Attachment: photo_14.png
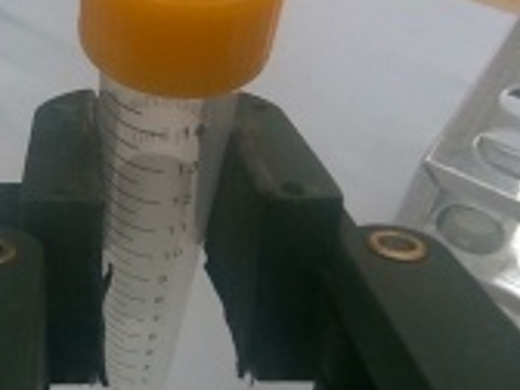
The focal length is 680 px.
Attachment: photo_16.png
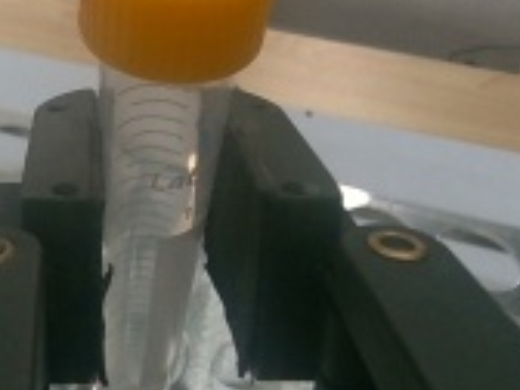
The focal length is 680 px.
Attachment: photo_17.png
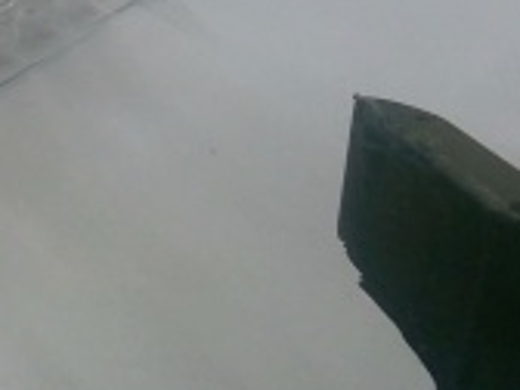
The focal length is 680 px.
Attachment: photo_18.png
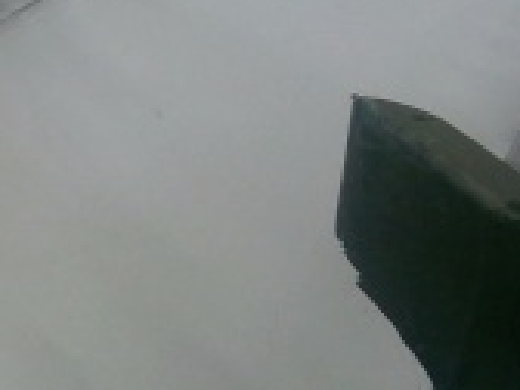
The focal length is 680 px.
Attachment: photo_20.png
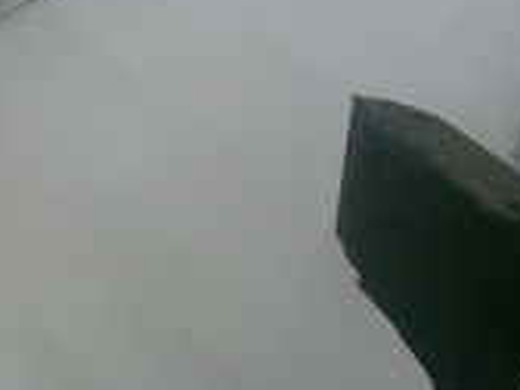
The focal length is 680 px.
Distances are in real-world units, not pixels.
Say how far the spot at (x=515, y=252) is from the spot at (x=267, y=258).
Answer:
5.1 inches
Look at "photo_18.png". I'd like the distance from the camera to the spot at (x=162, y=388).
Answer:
7.0 inches
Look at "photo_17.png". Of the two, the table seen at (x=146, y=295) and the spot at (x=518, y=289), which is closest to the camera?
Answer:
The spot at (x=518, y=289)
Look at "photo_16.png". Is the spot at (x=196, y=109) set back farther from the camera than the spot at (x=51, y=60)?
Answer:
No
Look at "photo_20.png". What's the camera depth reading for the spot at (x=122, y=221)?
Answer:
8.1 inches
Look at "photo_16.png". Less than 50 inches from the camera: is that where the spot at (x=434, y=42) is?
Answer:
No
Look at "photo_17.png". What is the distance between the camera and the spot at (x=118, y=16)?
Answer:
11.3 inches
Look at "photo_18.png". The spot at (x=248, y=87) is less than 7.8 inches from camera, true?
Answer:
No
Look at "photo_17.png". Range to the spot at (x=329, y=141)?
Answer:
9.9 inches
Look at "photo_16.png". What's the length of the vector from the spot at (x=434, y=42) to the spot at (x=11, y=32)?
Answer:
62.5 inches
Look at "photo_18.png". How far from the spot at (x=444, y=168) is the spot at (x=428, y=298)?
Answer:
0.6 inches
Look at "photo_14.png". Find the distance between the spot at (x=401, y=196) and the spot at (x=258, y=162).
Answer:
8.1 inches
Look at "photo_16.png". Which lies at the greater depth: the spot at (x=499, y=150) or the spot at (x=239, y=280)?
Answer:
The spot at (x=499, y=150)
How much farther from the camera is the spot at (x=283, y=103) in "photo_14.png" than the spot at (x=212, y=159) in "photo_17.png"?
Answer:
2.7 inches
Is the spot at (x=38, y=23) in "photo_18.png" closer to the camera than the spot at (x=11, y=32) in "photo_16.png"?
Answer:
Yes
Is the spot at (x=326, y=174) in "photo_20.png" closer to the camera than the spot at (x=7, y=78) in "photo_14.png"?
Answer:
Yes
